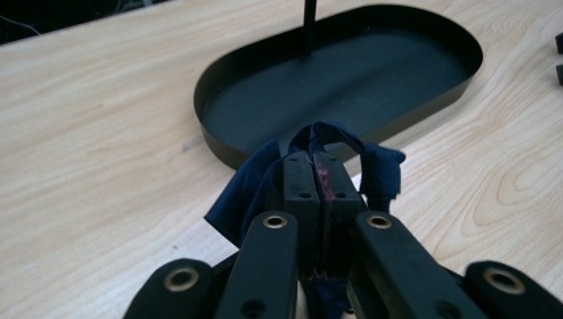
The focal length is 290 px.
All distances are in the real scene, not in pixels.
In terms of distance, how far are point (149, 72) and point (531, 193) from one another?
36.9 cm

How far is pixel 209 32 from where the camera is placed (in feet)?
1.188

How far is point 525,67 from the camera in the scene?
0.317 m

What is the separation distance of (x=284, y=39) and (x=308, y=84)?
0.188 ft

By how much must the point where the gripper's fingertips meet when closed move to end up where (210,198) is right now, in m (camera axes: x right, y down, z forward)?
(-0.063, 0.022, 0.105)

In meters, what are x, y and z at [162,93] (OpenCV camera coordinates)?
(-0.121, -0.067, 0.291)

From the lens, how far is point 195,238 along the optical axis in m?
0.199

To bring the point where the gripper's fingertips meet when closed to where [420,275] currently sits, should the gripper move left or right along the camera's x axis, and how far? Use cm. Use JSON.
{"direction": "right", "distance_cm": 1.7}

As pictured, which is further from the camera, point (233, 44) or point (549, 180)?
point (233, 44)

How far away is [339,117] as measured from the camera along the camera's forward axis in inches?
10.48

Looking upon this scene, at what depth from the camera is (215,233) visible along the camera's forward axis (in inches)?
7.94

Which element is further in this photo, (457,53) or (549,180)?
(457,53)

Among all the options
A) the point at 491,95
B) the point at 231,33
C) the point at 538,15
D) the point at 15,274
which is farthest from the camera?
the point at 538,15

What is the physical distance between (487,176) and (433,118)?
0.068m

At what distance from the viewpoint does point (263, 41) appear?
0.293 metres

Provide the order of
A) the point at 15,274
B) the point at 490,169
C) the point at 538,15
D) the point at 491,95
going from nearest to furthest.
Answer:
1. the point at 15,274
2. the point at 490,169
3. the point at 491,95
4. the point at 538,15

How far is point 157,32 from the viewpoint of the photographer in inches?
14.25

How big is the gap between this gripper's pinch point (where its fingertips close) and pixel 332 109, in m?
0.172

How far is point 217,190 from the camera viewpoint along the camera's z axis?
22.2cm

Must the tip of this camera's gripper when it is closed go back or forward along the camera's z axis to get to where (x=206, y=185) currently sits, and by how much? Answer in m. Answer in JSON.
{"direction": "forward", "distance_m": 0.112}

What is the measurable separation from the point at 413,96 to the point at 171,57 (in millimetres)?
266

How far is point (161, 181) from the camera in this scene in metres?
0.227

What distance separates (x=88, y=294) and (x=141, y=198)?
6.9cm

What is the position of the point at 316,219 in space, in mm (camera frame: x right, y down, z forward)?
(10, 17, 80)

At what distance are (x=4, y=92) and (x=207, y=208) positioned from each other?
26.3 centimetres

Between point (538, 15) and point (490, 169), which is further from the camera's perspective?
point (538, 15)

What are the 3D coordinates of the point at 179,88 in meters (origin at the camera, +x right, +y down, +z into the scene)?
(-0.105, -0.074, 0.296)
